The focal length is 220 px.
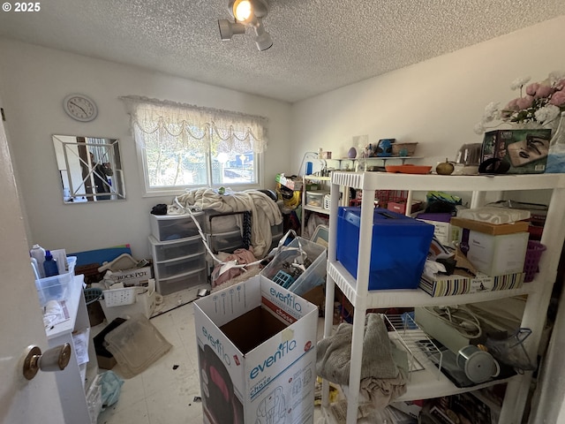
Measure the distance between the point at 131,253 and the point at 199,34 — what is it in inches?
87.3

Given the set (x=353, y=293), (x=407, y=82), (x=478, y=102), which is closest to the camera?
(x=353, y=293)

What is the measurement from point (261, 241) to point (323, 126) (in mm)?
1757

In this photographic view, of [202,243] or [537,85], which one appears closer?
[537,85]

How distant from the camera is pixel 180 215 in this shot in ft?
7.64

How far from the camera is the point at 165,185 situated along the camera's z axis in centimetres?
263

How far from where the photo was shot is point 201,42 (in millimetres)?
1769

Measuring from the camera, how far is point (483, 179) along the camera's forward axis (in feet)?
1.98

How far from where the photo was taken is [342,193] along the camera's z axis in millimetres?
2361

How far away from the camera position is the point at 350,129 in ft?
8.80

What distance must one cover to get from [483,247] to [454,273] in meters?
0.13

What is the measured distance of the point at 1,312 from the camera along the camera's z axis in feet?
1.34

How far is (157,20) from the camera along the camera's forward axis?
1507 millimetres

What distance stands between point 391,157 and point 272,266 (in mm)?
1524

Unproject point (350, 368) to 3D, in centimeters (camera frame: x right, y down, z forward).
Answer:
(23, 53, 74)

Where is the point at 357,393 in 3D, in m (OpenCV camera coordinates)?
(0.24, 0.58, 0.70)

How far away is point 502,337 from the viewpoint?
2.58ft

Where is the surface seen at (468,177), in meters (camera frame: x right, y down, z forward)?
(0.50, -0.09, 0.60)

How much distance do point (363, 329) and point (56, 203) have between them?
2.76 m

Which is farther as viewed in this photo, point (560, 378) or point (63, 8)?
point (63, 8)

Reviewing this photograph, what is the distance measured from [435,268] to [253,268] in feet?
5.92

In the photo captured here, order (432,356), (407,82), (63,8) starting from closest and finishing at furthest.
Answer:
(432,356), (63,8), (407,82)

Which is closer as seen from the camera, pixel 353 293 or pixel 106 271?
pixel 353 293
